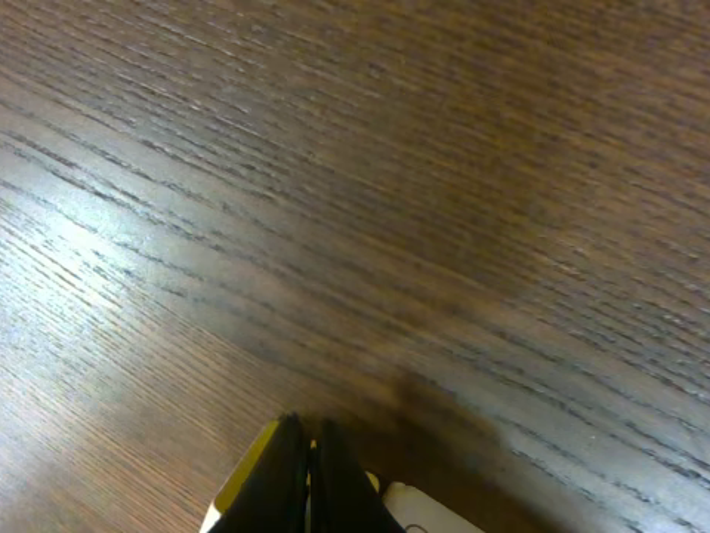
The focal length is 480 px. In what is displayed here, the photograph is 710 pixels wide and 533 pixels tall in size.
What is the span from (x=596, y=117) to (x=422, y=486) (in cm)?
8.4

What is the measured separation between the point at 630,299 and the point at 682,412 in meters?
0.023

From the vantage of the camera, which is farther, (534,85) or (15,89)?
(15,89)

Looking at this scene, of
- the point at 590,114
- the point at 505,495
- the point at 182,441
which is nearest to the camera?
the point at 590,114

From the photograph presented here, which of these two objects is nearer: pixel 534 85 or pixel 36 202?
pixel 534 85

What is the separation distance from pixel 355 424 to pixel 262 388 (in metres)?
0.024

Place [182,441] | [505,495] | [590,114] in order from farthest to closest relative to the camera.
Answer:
[182,441] → [505,495] → [590,114]

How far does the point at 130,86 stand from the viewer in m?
0.102

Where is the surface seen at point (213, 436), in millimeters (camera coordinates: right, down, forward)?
(-38, 45, 125)

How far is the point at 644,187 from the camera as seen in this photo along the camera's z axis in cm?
8.3

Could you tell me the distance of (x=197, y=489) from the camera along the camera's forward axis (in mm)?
133

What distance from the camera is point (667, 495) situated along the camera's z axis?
0.097 metres

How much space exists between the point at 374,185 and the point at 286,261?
0.084ft

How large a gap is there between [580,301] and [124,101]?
103 millimetres

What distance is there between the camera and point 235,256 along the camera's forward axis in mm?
107

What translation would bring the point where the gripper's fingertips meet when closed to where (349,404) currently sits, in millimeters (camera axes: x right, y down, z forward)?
(8, -3, 16)

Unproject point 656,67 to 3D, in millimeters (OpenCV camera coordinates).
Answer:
(45, -30, 77)

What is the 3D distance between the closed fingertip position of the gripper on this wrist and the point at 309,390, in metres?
0.019

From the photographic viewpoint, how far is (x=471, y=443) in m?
0.105

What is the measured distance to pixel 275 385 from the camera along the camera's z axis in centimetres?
11.5

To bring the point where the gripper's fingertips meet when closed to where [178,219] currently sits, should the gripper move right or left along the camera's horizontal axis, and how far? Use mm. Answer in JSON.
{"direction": "left", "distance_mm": 31}

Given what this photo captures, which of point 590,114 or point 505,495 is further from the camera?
point 505,495

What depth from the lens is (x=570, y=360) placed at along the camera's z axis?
0.094 m

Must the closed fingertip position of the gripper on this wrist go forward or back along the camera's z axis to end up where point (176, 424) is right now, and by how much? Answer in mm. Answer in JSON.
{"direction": "forward", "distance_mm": 33}

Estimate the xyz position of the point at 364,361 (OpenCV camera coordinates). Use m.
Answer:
(0.002, 0.021, 0.106)

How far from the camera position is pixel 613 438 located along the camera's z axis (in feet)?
0.316

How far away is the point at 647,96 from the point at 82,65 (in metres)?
0.112
